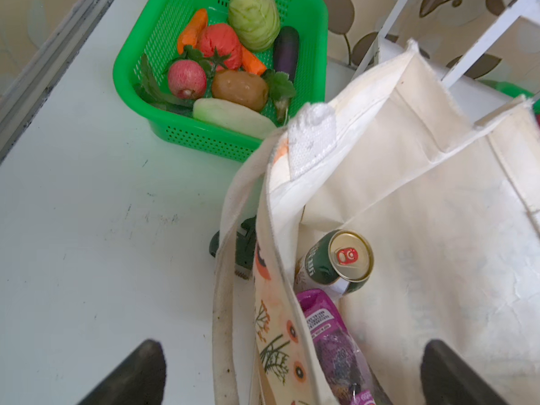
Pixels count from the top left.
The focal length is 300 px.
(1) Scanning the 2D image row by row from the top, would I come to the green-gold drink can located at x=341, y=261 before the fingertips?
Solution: Yes.
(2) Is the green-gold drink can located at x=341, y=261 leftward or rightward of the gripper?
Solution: For the green-gold drink can located at x=341, y=261, it's right.
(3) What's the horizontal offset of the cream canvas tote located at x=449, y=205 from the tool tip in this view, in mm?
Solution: Best guess: 148 millimetres to the right.
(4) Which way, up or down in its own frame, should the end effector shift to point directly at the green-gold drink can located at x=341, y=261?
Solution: To aim directly at the green-gold drink can located at x=341, y=261, the end effector must shift, in its own frame, down.
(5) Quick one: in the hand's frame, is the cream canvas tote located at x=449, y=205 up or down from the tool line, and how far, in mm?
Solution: The TCP, moving up or down in the gripper's frame to center on the cream canvas tote located at x=449, y=205, needs to go 55 millimetres down.
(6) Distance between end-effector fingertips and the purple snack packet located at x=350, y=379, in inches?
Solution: I estimate 6.7 inches.
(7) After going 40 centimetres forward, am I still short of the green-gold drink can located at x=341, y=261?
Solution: no
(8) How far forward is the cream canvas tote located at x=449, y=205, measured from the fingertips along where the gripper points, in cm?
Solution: About 18.4 centimetres along the axis.
